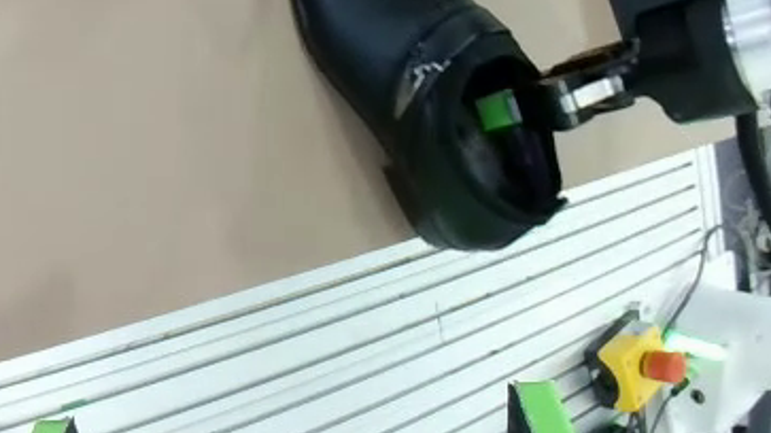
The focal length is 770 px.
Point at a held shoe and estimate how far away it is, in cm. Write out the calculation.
Pixel: (398, 30)
Edges: (337, 94), (483, 7)
Span in the image = sqrt((483 - 337)**2 + (94 - 7)**2) = 170 px
Actual span ~ 10.5 cm
Depth = focal length * actual span / span in the image = 770 * 10.5 / 170 = 47.6 cm
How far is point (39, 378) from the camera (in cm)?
53.6
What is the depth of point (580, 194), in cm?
80.8
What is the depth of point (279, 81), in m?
0.47
